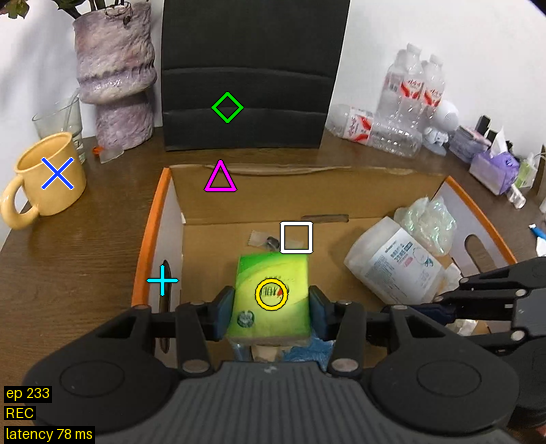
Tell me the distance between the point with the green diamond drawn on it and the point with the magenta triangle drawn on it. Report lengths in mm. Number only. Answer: 174
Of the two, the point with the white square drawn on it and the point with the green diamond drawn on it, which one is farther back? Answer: point with the green diamond drawn on it
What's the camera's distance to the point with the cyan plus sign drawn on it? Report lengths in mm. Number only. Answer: 160
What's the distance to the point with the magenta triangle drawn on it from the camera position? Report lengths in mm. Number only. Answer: 224
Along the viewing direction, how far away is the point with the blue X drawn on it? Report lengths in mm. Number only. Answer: 223
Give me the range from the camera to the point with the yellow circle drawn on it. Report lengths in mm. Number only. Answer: 145
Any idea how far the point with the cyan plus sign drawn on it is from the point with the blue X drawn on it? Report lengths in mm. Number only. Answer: 222
